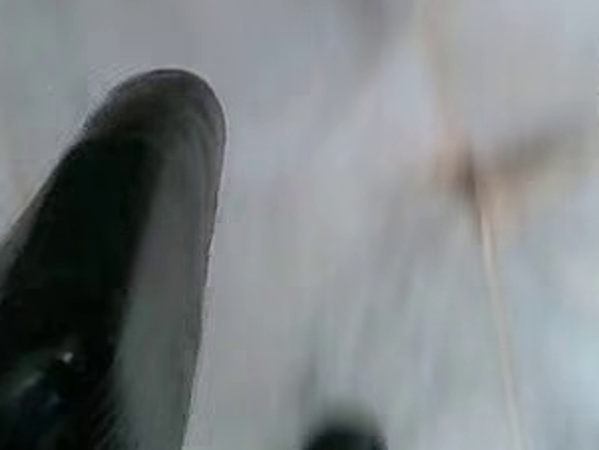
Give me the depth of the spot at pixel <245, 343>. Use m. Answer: 0.658 m.
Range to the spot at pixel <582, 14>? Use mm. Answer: 676 mm.
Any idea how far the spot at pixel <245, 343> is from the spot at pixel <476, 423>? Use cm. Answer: 18.9 cm.
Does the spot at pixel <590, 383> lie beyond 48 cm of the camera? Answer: Yes.
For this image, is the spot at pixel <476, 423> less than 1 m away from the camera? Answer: Yes.
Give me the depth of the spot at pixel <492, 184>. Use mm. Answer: 655 mm.
